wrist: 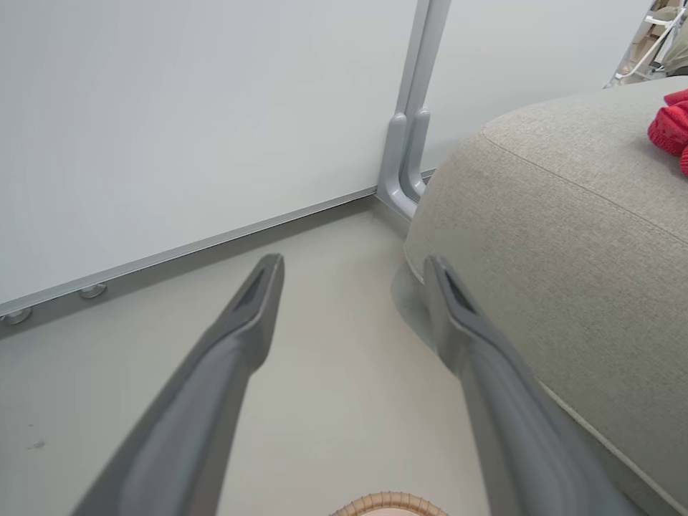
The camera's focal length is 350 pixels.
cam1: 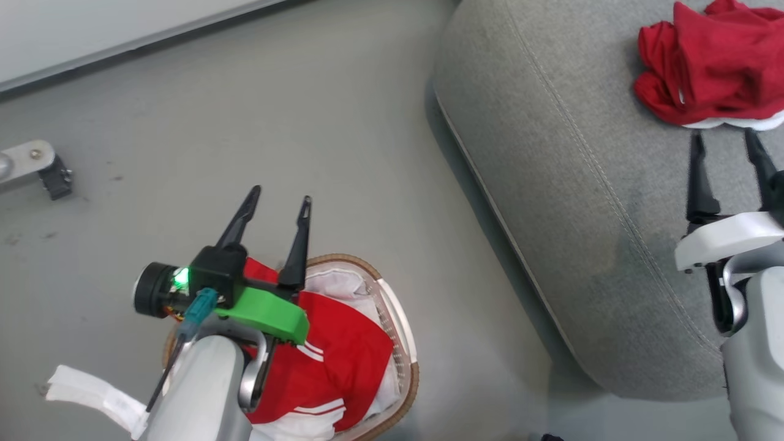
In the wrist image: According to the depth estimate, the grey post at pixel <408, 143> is 0.740 m from the camera.
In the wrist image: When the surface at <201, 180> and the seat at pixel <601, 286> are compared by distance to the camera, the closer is the seat at pixel <601, 286>.
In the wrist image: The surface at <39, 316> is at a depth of 0.514 m.
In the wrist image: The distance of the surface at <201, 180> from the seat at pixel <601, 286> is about 0.505 m.
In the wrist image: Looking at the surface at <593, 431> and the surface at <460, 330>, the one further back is the surface at <593, 431>.
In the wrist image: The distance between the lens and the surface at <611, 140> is 0.369 m.
